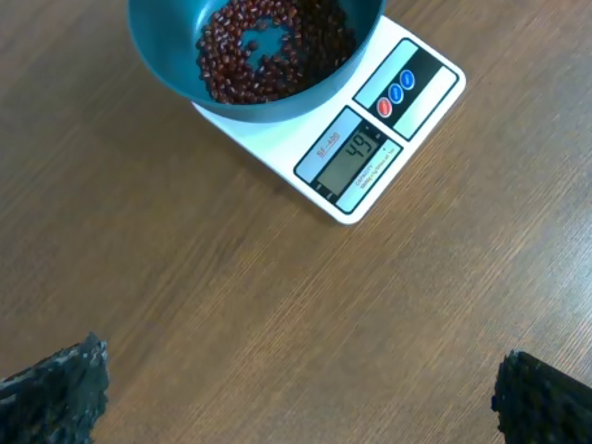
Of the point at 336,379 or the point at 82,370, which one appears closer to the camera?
the point at 82,370

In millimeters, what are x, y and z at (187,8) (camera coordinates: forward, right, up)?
(327, -84, 165)

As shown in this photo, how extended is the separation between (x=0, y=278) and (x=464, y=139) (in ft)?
1.32

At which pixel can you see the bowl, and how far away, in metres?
(159, 52), 0.289 metres

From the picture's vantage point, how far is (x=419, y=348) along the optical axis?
0.30m

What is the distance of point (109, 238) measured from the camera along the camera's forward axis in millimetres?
356

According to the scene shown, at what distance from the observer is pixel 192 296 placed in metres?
0.34

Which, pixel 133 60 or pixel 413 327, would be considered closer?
pixel 413 327

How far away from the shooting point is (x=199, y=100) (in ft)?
0.83

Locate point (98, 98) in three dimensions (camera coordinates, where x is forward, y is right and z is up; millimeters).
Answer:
(387, -180, 113)

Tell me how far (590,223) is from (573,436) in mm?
286

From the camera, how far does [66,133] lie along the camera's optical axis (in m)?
0.38

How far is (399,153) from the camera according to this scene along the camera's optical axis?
318 mm

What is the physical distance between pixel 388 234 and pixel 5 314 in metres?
0.32

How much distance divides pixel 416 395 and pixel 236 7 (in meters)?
0.32

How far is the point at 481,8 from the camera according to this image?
1.145 feet

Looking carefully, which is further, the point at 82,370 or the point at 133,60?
the point at 133,60

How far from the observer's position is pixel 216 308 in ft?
1.08
